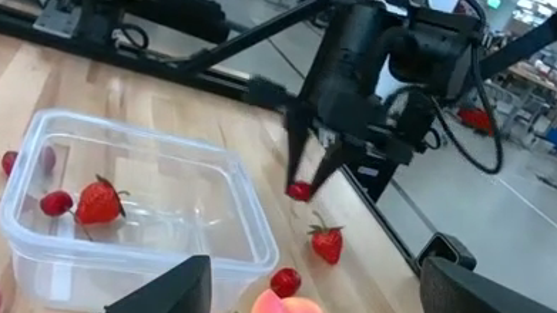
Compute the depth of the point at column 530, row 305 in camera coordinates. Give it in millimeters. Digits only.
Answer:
77
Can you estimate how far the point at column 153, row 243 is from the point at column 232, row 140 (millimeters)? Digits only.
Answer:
275
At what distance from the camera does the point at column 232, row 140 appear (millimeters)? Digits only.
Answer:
624
